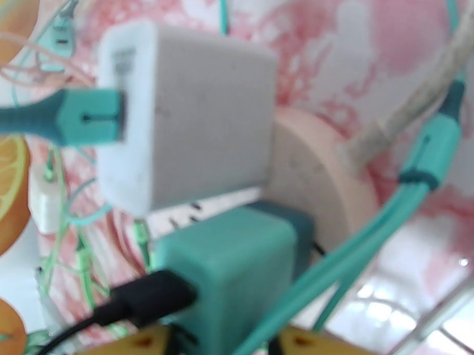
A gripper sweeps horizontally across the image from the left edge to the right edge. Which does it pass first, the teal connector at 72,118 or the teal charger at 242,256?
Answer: The teal connector
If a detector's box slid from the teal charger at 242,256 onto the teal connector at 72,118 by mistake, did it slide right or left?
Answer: Left
